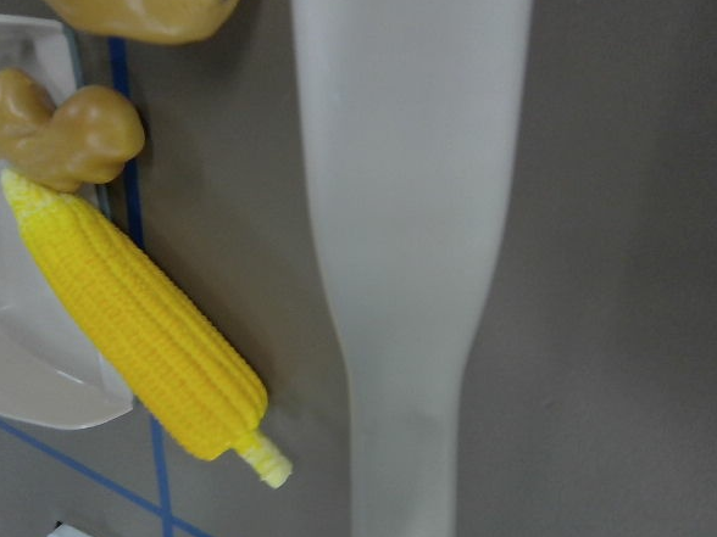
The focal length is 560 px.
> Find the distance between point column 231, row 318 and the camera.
29.3 centimeters
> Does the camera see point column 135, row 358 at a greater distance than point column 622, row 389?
Yes
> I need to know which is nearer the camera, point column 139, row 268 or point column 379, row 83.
Point column 379, row 83
